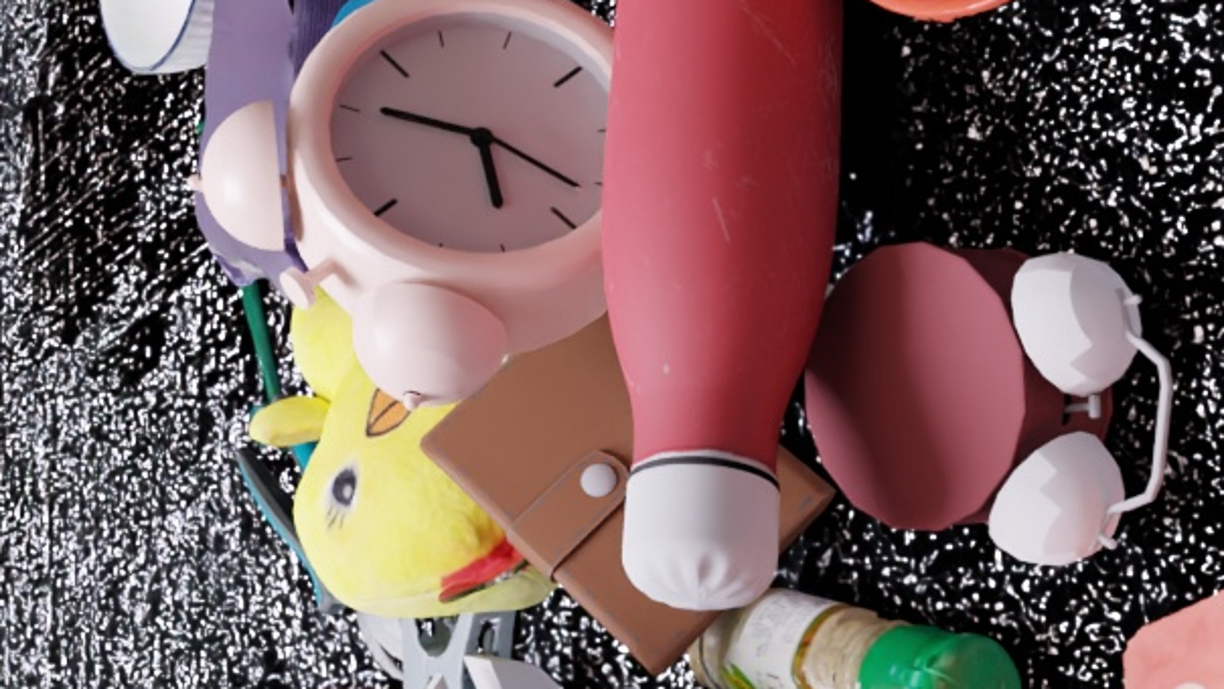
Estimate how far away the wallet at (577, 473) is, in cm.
63.3
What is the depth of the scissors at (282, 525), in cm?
85.7
